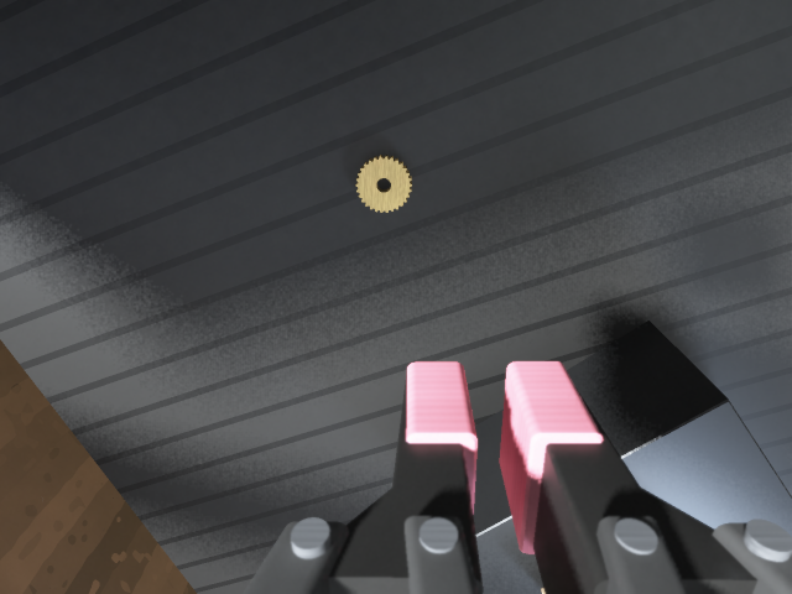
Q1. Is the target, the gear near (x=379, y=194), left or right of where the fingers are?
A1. Left

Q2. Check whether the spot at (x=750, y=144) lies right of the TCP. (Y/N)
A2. Y

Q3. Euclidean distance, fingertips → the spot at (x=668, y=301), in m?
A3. 0.25 m

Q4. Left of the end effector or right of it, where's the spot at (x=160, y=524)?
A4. Left

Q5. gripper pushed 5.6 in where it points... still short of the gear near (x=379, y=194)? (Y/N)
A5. Y

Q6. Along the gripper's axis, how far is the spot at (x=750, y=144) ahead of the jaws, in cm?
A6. 20 cm

